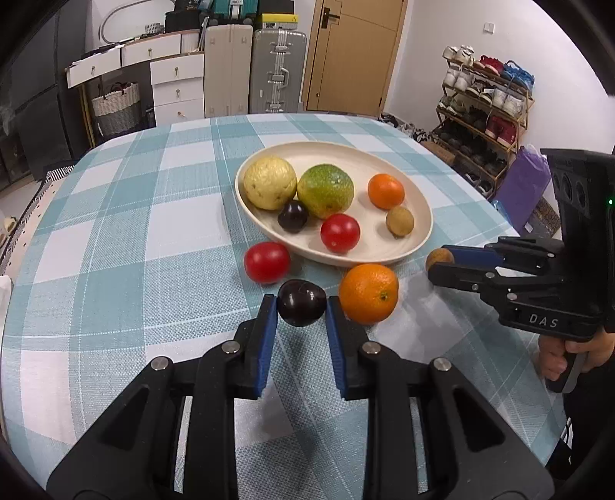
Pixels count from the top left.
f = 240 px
<question>Distance between the red tomato at [340, 231] and the cream oval plate at [376, 245] please
No need to be exact. Tell me briefly.</question>
<answer>roughly 5 cm</answer>
<question>Can I get the width of the red tomato at [340, 231]? No need to be exact. Tell me briefly.</question>
<answer>About 3 cm, judging by the image.</answer>
<question>I'd like the distance from the camera to the cream oval plate. No need to be exact. Answer in a sentence.</question>
<answer>Its depth is about 20 cm.</answer>
